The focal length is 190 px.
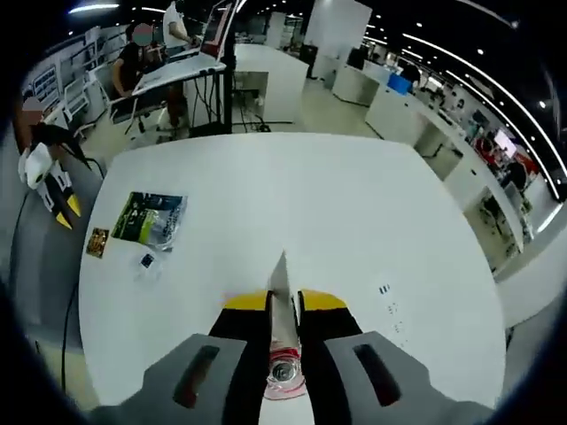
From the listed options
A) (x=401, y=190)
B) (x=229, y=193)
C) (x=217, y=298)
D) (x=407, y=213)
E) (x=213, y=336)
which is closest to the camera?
(x=213, y=336)

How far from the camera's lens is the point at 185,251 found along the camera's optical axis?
278 mm

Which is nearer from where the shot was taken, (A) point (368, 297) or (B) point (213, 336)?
(B) point (213, 336)

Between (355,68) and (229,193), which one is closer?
(229,193)

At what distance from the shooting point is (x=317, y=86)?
336.0cm

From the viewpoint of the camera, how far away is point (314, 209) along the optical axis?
1.234 feet

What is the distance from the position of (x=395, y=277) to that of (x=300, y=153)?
0.377 meters

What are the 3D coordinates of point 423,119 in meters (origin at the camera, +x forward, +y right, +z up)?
(1.741, 1.817, 1.183)

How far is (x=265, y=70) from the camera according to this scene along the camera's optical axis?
4.758 ft

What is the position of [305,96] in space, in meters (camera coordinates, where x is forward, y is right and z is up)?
(2.787, 0.344, 1.944)

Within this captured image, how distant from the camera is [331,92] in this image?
128.08 inches

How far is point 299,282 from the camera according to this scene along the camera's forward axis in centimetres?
28.4

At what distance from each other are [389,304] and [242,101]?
2672mm

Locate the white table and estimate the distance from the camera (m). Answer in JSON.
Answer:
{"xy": [354, 221], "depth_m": 0.376}

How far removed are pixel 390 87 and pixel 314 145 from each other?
2.597 meters

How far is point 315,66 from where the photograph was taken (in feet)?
10.876

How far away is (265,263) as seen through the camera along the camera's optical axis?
29.4 centimetres

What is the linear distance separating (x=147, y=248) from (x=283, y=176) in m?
0.321

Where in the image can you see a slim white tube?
(282,279)
